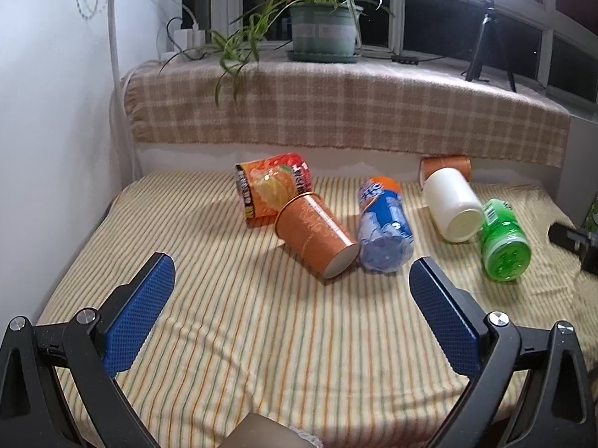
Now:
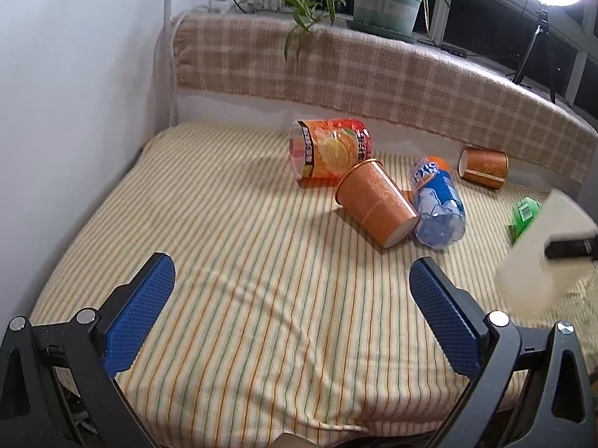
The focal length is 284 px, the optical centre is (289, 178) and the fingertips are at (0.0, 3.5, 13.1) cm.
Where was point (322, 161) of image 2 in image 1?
[261, 201]
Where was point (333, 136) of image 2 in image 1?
[269, 175]
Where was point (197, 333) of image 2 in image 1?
[149, 368]
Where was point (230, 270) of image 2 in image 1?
[178, 312]
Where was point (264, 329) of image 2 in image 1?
[206, 364]
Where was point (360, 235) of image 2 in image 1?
[304, 268]
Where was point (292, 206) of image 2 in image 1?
[238, 247]
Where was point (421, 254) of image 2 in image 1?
[370, 280]
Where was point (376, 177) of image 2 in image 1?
[309, 211]
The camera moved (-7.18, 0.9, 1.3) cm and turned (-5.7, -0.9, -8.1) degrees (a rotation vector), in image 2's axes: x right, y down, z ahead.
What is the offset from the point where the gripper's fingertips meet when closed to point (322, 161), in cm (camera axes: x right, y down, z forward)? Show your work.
Same point in image 1: (261, 201)
Lens distortion: small
Without the rotation = (261, 201) rotated by (5.7, 0.9, 8.1) degrees = (265, 169)
Parallax in x = 265 − 322 = -57 px
Pixels from centre = 265 − 289 = -24 px
Depth = (focal length × move right − pixels from centre × move ahead) / parallax = (284 × (-7.18) − (-24) × 1.3) / (-57) = (-2039.12 − (-31.2)) / (-57) = -2007.92 / (-57) = 35.2 cm
Right of the camera = (x − centre x) × depth / focal length = (322 − 289) × 35.2 / 284 = 4.1 cm
Down from the camera = (y − centre y) × depth / focal length = (161 − 178) × 35.2 / 284 = -2.1 cm
Offset = (right, down, depth) − fingertips = (4.1, -2.1, 35.2) − (0.0, 3.5, 13.1) = (4.1, -5.6, 22.1) cm
Between the fingers? no
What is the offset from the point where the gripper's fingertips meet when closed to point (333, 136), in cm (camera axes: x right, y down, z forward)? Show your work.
Same point in image 1: (269, 175)
Lens distortion: small
Without the rotation = (269, 175) rotated by (5.7, 0.9, 8.1) degrees = (276, 144)
Parallax in x = 276 − 333 = -57 px
Pixels from centre = 276 − 289 = -13 px
Depth = (focal length × move right − pixels from centre × move ahead) / parallax = (284 × (-7.18) − (-13) × 1.3) / (-57) = (-2039.12 − (-16.9)) / (-57) = -2022.22 / (-57) = 35.5 cm
Right of the camera ≈ 5.7 cm
Down from the camera ≈ -5.3 cm
Offset = (right, down, depth) − fingertips = (5.7, -5.3, 35.5) − (0.0, 3.5, 13.1) = (5.7, -8.8, 22.4) cm
Between the fingers? no
